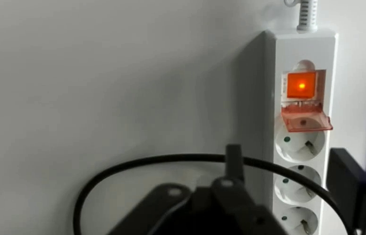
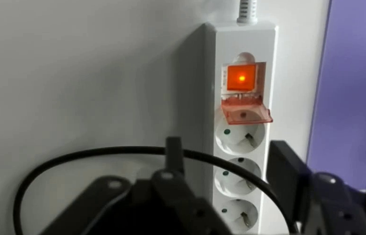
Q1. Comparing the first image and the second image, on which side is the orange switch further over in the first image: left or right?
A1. right

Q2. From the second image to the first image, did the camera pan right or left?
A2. left

